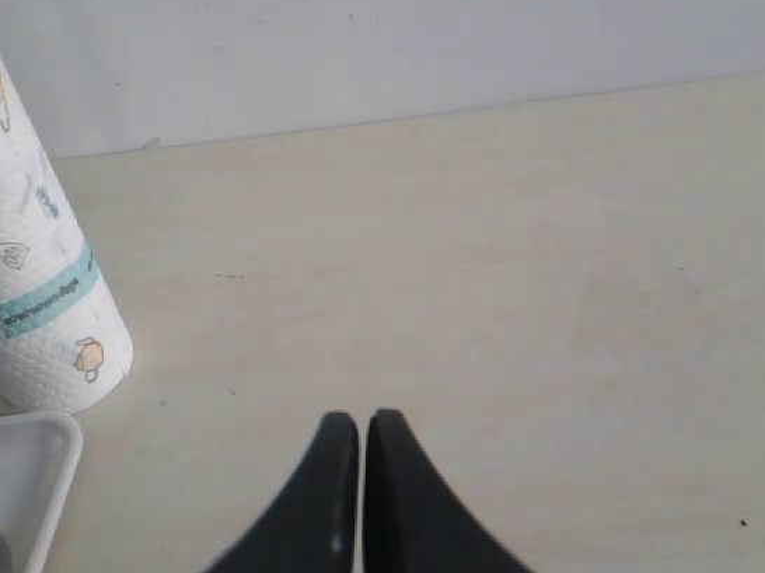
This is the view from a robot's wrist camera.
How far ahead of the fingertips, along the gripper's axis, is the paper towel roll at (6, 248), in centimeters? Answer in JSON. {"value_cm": 21.7}
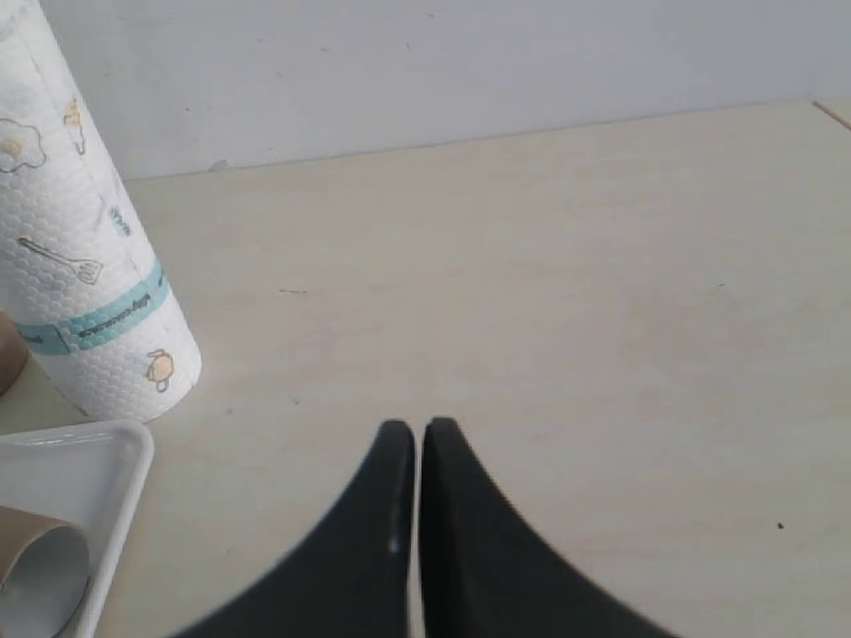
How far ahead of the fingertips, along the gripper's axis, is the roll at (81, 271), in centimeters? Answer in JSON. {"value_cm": 21.8}
